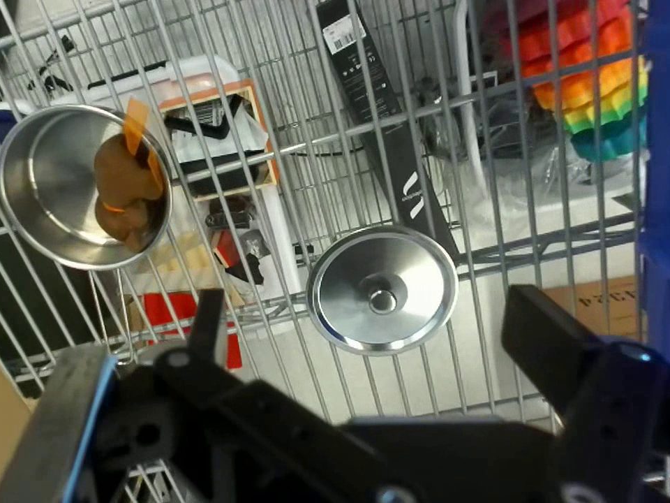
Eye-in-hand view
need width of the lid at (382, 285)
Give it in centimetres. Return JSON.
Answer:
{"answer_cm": 9.7}
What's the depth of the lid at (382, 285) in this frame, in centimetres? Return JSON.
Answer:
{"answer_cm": 33.5}
